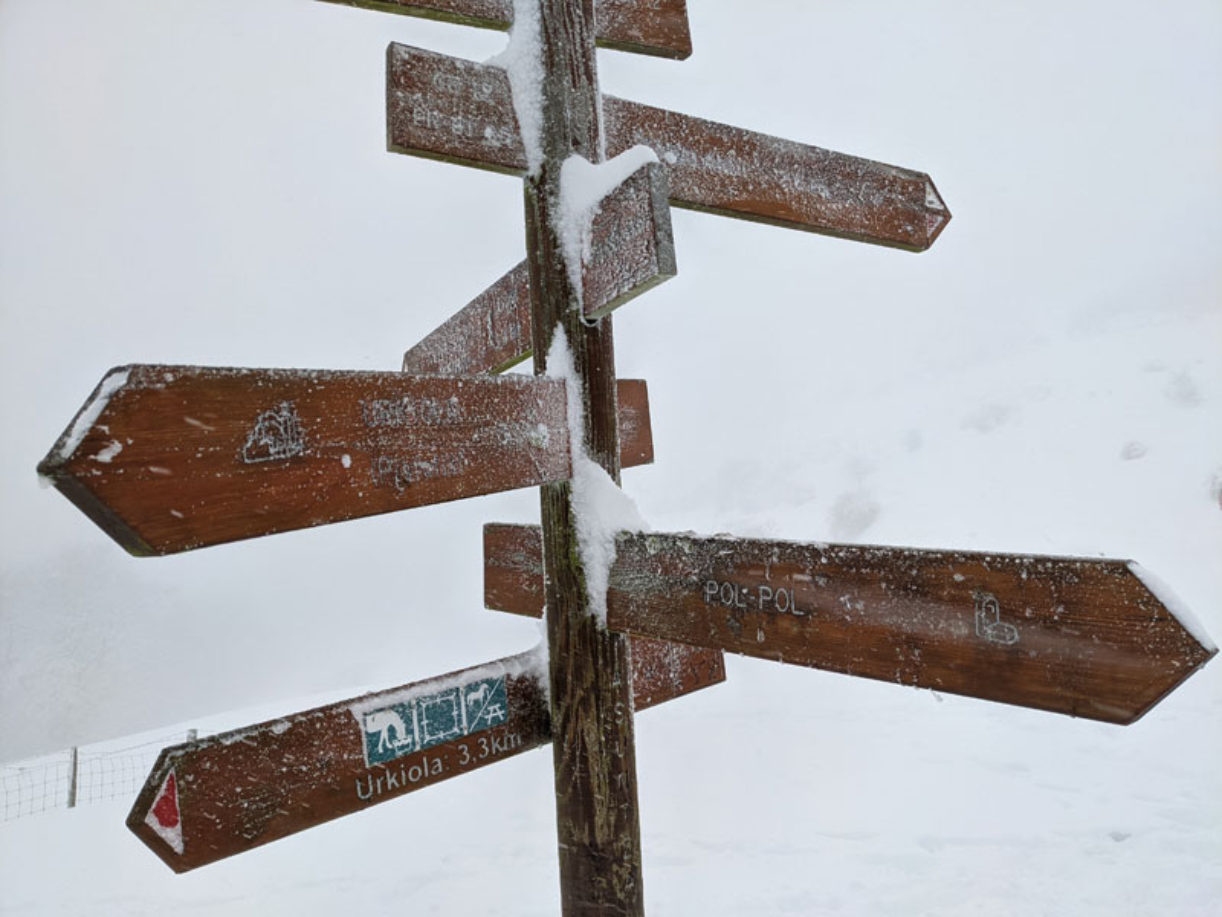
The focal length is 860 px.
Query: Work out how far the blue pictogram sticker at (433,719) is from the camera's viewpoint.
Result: approx. 45.9 in
